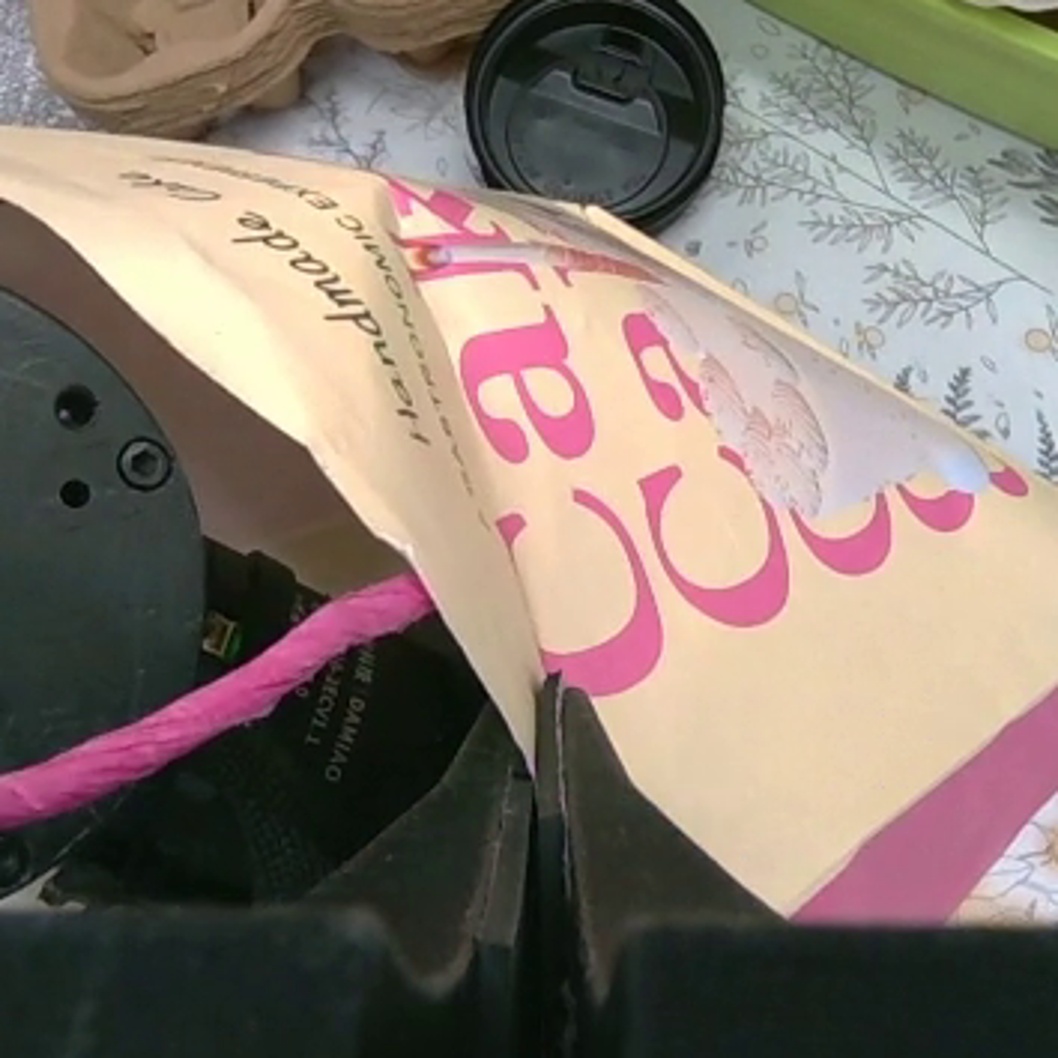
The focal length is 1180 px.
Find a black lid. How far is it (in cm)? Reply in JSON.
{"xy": [593, 88], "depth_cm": 42.7}
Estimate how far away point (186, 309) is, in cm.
12.6
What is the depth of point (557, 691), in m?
0.139
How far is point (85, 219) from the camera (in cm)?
13.2
